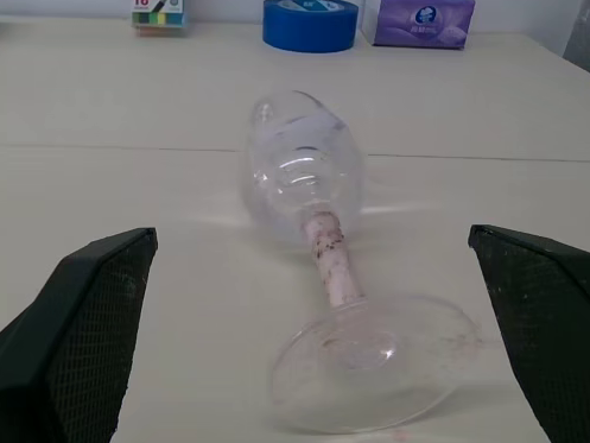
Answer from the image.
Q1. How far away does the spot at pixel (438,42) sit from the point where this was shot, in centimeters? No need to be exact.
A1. ~61 centimetres

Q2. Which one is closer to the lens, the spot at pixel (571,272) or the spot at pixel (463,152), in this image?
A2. the spot at pixel (571,272)

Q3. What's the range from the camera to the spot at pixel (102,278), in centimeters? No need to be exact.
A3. ~7 centimetres

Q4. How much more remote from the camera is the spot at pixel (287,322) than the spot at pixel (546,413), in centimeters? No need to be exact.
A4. ~13 centimetres

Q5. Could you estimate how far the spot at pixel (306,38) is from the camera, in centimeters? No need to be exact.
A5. ~55 centimetres

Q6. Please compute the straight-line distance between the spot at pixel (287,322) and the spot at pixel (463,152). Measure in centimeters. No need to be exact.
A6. ~23 centimetres

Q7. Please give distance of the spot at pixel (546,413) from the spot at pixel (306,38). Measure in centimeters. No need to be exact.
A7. ~54 centimetres

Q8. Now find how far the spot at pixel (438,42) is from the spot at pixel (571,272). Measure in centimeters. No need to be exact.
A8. ~60 centimetres

